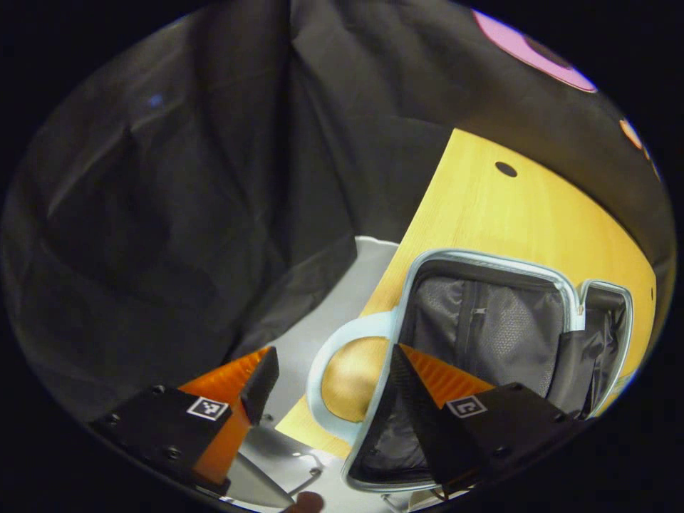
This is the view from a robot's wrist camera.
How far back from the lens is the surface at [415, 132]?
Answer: 51.7 cm
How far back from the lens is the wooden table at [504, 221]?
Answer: 30.8 cm
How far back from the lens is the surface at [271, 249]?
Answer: 65.0 cm
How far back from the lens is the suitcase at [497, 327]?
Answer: 19.2 cm
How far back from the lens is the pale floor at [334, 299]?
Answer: 100.2 cm
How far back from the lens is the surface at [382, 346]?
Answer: 22.9 cm
